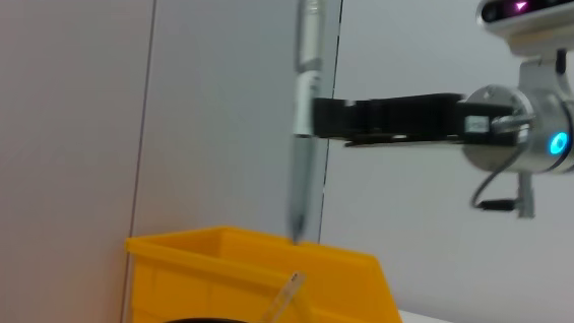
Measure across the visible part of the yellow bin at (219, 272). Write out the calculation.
Actual size: about 23.2 cm
Edges: (132, 293), (389, 293)
Size in pixels = 389 - 132 = 257 px
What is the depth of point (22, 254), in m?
0.487
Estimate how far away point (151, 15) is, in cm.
59.0
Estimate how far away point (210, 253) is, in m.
0.653
